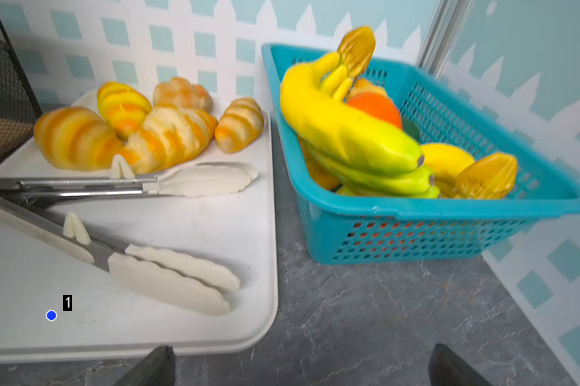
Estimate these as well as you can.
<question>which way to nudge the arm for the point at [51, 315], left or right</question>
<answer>Easy: left.</answer>
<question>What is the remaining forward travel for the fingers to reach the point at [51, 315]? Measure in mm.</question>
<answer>74 mm along the approach axis.</answer>
